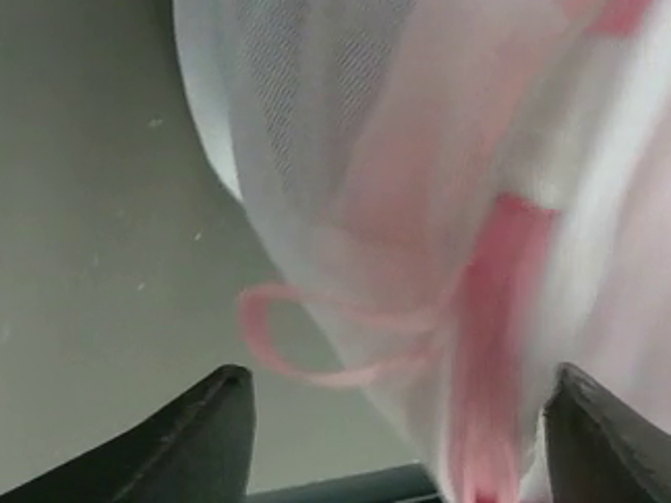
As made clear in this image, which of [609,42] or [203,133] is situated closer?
[609,42]

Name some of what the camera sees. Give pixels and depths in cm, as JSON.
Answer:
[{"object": "bag", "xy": [545, 90], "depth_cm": 13.0}]

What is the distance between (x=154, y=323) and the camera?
0.26 m

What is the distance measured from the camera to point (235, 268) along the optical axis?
269 millimetres

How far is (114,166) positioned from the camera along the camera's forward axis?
0.23m

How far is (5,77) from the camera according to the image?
0.20 m

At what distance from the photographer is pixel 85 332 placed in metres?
0.25

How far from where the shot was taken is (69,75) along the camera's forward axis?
0.700 ft

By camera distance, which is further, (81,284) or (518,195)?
(81,284)

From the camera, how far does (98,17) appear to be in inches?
8.31

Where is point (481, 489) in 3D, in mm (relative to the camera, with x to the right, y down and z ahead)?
(27, 44, 146)

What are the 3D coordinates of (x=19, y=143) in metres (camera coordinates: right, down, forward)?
(-0.081, -0.028, 0.214)

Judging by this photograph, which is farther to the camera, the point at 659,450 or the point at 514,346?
the point at 514,346

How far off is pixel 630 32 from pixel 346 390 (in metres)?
0.22

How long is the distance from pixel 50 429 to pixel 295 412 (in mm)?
94

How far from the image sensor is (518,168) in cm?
13.0

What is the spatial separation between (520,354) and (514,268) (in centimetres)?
1.5

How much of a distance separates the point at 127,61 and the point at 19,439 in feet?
0.39
